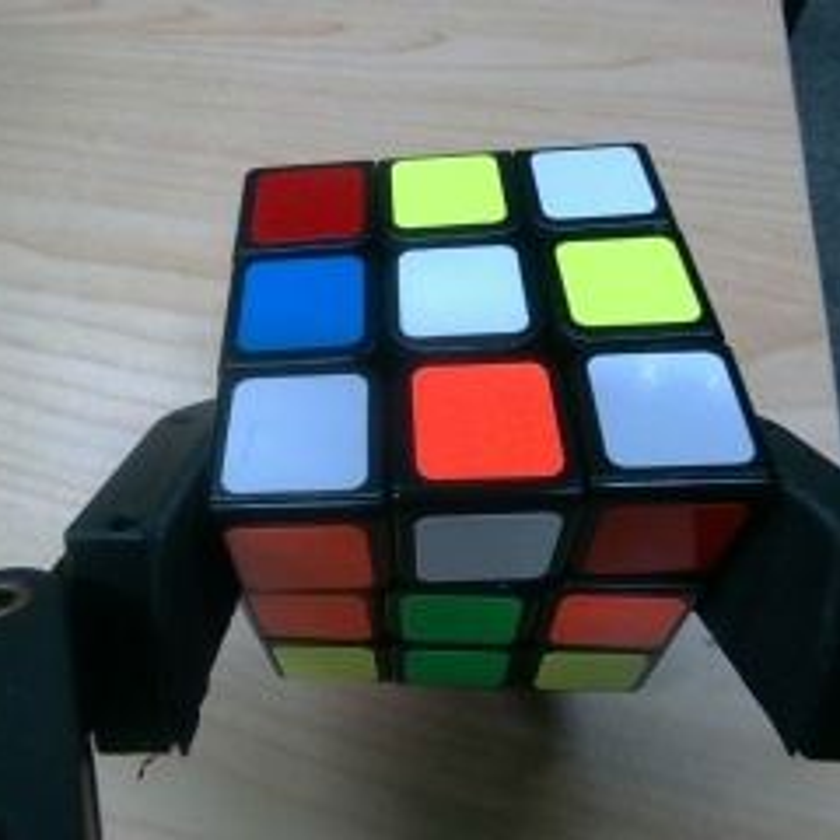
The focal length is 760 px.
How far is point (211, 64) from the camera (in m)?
0.234
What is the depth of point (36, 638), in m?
0.060
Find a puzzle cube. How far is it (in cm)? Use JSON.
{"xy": [467, 421], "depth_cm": 7.5}
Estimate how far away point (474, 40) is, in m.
0.239
